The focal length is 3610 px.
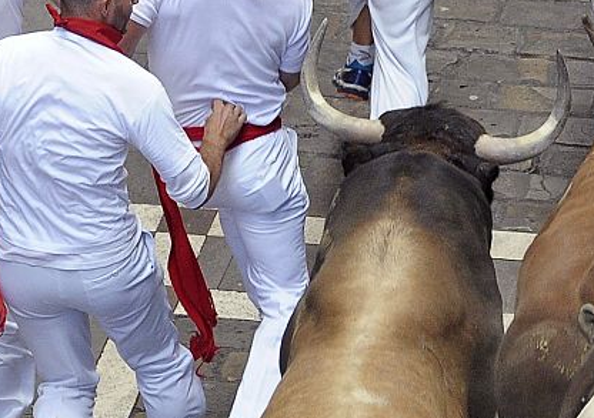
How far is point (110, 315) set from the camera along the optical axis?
1368 centimetres

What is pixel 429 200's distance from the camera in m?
13.4

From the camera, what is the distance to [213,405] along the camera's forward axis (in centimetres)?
1626

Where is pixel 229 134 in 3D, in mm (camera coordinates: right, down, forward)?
(-267, -292, 14235)

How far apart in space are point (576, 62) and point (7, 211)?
764 centimetres

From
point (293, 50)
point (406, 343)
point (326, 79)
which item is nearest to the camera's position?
point (406, 343)

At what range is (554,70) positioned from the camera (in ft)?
66.6

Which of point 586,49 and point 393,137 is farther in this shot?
point 586,49

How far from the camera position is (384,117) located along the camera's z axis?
1413 cm

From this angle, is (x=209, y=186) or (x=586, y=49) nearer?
(x=209, y=186)

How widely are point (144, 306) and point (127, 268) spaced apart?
12.6 inches

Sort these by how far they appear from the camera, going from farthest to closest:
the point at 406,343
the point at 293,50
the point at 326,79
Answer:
the point at 326,79
the point at 293,50
the point at 406,343

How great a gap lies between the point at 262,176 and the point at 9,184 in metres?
1.58

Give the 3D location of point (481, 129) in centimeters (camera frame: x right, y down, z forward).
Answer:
(72, -31, 1412)

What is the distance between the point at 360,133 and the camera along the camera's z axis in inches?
545

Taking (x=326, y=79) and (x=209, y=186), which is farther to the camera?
(x=326, y=79)

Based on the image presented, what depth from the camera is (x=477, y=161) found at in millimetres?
13862

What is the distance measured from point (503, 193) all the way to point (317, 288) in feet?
18.9

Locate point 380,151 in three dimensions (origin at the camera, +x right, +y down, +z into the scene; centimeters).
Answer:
(32, -22, 1388)

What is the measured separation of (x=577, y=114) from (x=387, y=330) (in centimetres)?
738

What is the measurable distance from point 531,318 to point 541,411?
340 millimetres

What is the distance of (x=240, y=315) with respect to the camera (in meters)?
17.2

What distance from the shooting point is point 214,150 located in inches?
555
